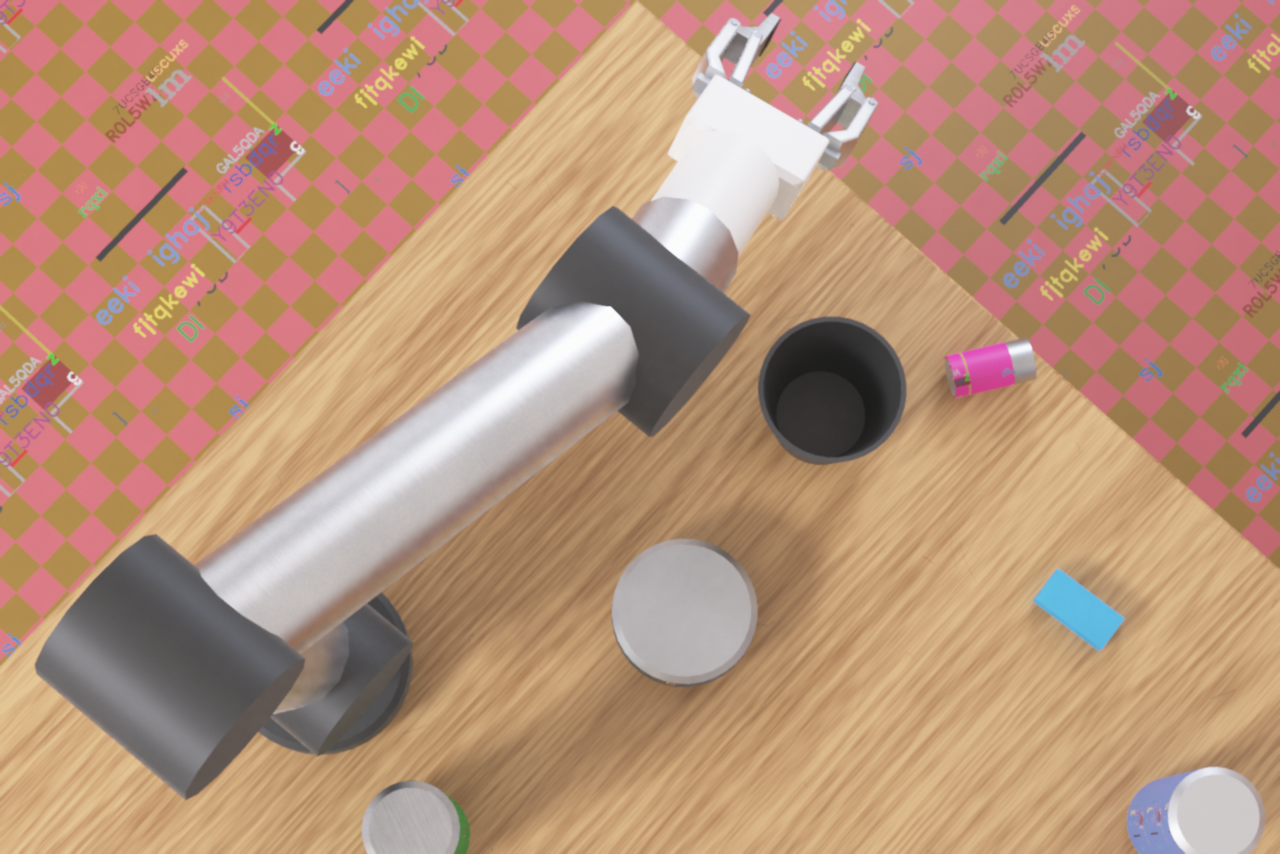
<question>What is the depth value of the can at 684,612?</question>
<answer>1.69 meters.</answer>
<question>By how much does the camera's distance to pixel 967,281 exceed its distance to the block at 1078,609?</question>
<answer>0.67 meters.</answer>
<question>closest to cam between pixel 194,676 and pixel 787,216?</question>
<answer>Pixel 194,676.</answer>
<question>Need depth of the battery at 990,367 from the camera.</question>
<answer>1.73 meters.</answer>
